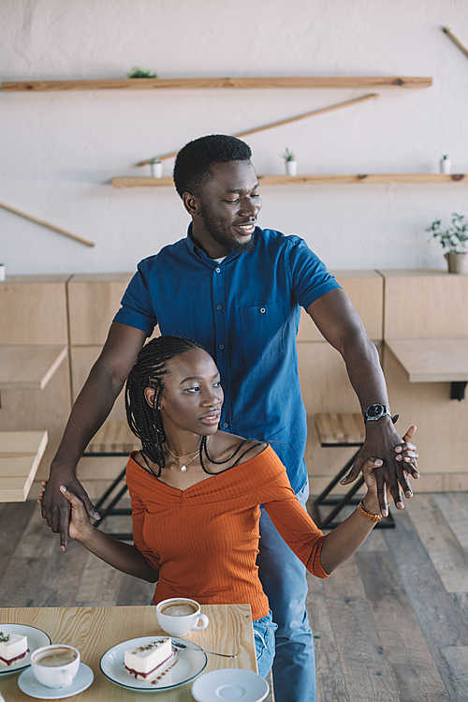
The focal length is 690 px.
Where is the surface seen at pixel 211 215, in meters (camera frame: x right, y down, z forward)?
(-0.06, -0.34, 1.71)

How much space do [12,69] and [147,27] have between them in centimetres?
71

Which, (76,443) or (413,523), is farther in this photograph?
(413,523)

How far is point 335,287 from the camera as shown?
5.60ft

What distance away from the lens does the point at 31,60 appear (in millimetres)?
3457

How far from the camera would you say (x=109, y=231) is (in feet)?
12.0

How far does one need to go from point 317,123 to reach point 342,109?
14 cm

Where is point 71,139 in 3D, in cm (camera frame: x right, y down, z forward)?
(-84, -110, 356)

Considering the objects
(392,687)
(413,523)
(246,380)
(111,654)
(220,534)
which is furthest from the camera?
(413,523)

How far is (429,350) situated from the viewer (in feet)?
10.8

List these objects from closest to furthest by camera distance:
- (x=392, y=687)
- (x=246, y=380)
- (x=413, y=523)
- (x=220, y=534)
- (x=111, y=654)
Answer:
(x=111, y=654), (x=220, y=534), (x=246, y=380), (x=392, y=687), (x=413, y=523)

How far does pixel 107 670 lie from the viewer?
106cm

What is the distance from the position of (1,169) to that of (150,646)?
121 inches

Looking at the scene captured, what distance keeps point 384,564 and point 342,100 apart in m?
2.27

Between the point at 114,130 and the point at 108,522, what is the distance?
1996 mm

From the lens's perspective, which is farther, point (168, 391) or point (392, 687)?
point (392, 687)

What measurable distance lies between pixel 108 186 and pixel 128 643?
2.87 metres

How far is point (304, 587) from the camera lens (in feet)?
5.81

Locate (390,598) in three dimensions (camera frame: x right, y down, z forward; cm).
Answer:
(61, 97, 269)

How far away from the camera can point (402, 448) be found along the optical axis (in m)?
1.22

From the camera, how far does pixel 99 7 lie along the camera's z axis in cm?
339

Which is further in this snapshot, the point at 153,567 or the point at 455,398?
the point at 455,398

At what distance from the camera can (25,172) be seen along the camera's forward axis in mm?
3598
